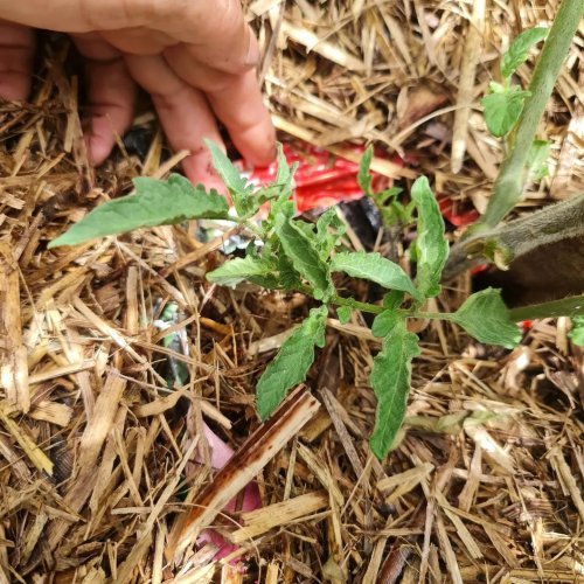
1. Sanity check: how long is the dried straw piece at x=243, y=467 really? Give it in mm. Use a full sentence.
Taking its longest dimension, the dried straw piece at x=243, y=467 measures about 102 mm.
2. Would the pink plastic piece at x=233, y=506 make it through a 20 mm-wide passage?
no
